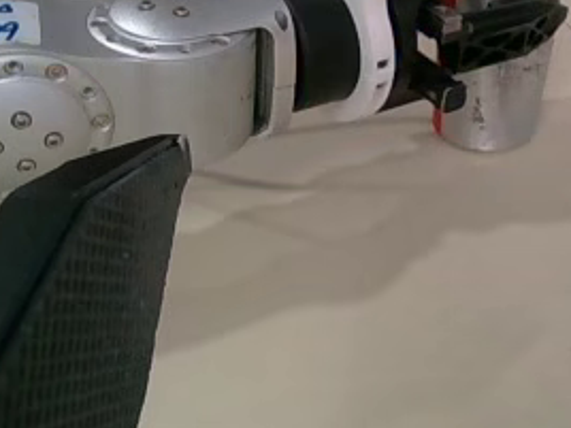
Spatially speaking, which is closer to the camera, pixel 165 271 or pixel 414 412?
pixel 165 271

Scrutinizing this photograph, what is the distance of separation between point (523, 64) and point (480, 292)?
0.368 ft

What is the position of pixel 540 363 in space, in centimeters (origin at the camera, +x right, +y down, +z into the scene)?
(8.8, 5.2, 29.0)

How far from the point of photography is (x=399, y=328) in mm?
308

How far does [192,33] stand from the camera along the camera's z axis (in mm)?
269

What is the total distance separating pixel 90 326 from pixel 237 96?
8.47 inches

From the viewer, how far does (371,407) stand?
281mm

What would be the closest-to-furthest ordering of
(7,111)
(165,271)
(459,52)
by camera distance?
(165,271) < (7,111) < (459,52)

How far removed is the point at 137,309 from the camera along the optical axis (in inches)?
3.52

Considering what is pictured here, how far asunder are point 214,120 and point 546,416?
5.70 inches

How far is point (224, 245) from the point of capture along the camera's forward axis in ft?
1.140

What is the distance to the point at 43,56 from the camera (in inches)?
9.98

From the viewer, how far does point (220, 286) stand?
0.329 meters

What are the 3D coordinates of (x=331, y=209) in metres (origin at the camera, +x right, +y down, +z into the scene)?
(0.020, -0.002, 0.364)

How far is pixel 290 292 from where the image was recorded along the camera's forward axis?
1.064ft

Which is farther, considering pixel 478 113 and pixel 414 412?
pixel 478 113

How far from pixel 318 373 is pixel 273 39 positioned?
0.114 metres

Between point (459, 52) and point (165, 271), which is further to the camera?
point (459, 52)

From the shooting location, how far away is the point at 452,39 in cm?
32.2

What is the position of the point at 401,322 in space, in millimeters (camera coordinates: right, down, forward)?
(43, 39, 310)

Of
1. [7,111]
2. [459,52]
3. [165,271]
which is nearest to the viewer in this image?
[165,271]

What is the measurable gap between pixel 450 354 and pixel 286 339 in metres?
0.058
